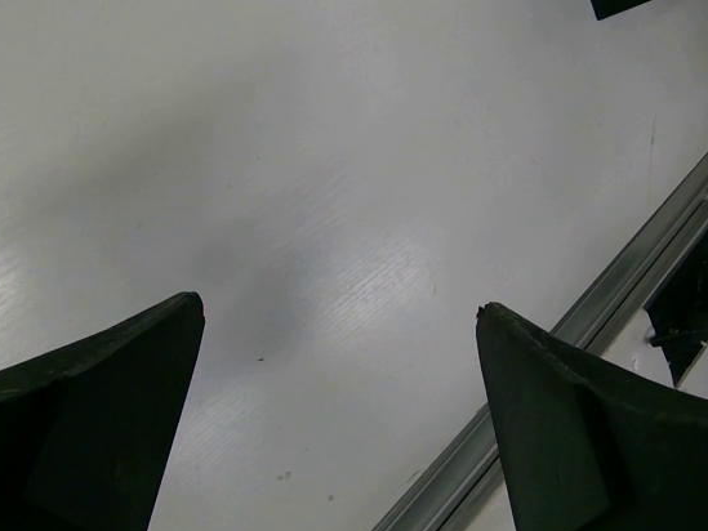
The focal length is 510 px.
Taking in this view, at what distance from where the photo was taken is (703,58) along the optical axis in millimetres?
550

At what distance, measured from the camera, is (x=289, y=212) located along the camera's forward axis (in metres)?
0.316

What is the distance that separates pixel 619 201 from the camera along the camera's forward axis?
0.487m

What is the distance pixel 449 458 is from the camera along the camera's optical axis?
397mm

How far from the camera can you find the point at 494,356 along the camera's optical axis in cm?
12.9

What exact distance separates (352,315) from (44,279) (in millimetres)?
181

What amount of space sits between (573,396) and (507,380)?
1.42 inches

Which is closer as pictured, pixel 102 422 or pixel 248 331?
pixel 102 422

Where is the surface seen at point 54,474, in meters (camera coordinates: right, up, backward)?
(-0.048, -0.033, -0.081)

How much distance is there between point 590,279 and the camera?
469mm

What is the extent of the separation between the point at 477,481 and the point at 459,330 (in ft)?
0.423

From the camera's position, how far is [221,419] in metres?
0.303

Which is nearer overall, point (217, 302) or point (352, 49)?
point (217, 302)

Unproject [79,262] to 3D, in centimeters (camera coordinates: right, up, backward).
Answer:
(-14.2, 0.2, -26.0)

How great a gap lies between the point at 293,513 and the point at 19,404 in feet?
0.964

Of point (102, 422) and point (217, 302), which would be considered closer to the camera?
point (102, 422)

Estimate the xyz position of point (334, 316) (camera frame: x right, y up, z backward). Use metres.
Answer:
(-0.013, -0.033, -0.337)

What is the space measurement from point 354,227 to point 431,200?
2.70 inches

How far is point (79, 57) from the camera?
0.833ft

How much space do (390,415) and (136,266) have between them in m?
0.201

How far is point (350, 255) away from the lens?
0.340m

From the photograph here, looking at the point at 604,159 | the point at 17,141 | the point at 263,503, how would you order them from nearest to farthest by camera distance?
the point at 17,141
the point at 263,503
the point at 604,159

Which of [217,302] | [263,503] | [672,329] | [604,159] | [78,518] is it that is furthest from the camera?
[672,329]
